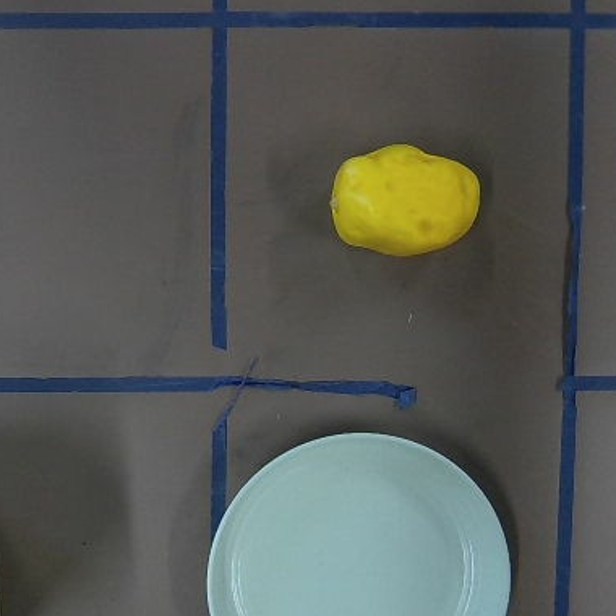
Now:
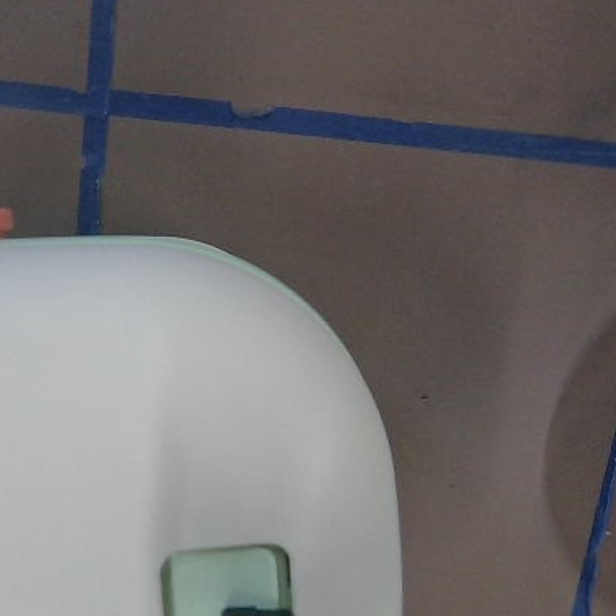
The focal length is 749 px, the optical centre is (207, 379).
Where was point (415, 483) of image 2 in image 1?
[88, 601]
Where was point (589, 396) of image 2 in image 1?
[189, 531]
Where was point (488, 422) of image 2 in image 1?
[128, 555]
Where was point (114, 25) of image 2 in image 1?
out of view
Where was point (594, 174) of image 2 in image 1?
[162, 396]
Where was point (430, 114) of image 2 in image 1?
[56, 372]
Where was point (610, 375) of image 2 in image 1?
[199, 517]
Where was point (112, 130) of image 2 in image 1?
out of view
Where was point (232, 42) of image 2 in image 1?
out of view
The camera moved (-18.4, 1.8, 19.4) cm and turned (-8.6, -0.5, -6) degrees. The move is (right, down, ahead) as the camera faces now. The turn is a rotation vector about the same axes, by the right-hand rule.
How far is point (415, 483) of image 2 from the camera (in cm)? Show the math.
Same point in image 1: (88, 601)
Lens distortion: small
Without the rotation = (88, 601) rotated by (8.6, 0.5, 6) degrees = (82, 470)
Shift in x = 82 − 415 = -333 px
Pixels from centre = 82 − 207 = -125 px
Depth = (focal length × move right − pixels from centre × move ahead) / shift = (749 × (-18.4) − (-125) × 19.4) / (-333) = (-13781.6 − (-2425)) / (-333) = -11356.6 / (-333) = 34.1 cm
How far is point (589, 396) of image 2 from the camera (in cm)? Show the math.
Same point in image 1: (189, 531)
Lens distortion: small
Without the rotation = (189, 531) rotated by (8.6, 0.5, 6) degrees = (186, 414)
Shift in x = 186 − 589 = -403 px
Pixels from centre = 186 − 207 = -21 px
Depth = (focal length × move right − pixels from centre × move ahead) / shift = (749 × (-18.4) − (-21) × 19.4) / (-403) = (-13781.6 − (-407.4)) / (-403) = -13374.2 / (-403) = 33.2 cm
